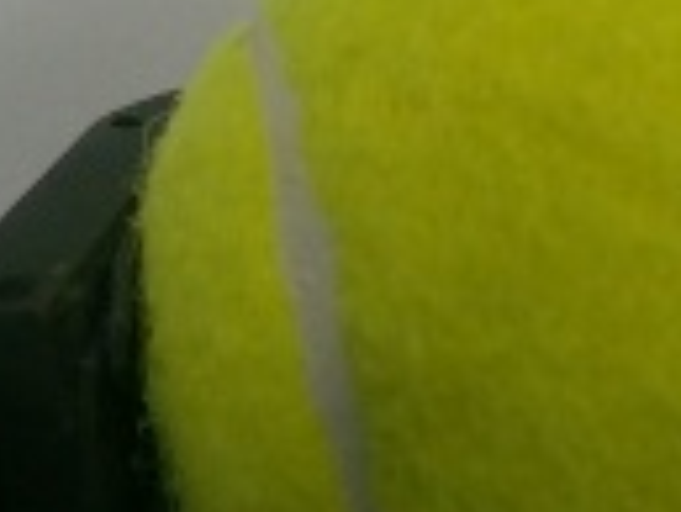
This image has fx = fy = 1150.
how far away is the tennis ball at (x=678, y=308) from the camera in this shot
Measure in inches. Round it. 2 inches.
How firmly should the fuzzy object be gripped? Firmly enough to stop it rolling.
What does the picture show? A close-up of a yellow-green tennis ball with a pale seam, next to a dark object against a plain grey background.
